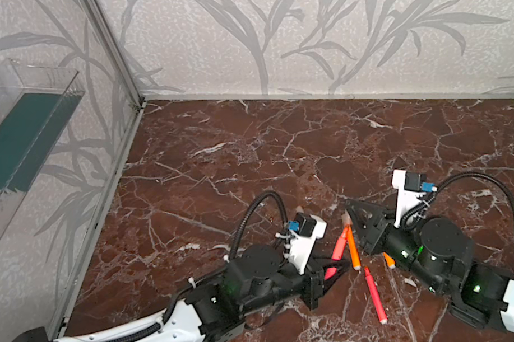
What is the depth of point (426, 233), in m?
0.564
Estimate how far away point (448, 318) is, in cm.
84.3
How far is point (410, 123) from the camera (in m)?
1.179
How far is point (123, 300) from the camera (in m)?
0.864
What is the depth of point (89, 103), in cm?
104.4
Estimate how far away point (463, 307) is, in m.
0.568
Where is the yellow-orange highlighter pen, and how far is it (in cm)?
(355, 259), 90.7 cm
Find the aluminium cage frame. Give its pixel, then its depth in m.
(133, 90), 1.226 m
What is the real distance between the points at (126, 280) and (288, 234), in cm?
45.3
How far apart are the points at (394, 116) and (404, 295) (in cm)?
51.8
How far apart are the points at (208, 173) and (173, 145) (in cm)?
14.6
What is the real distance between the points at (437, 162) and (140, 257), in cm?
76.3
